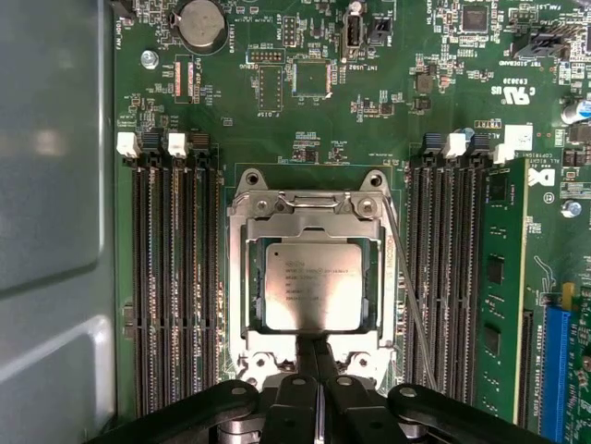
What's the camera's distance to the cpu seen at (312,286)? Measure in inches.
6.4
What's the camera's distance to the thin socket lever rod seen at (406,278)? Measure in inches.
6.7
What's the camera's distance to the green motherboard seen at (276,110)? Measure in inches.
6.6
What's the camera's distance to the point at (72,242)? Measure in inches.
5.5
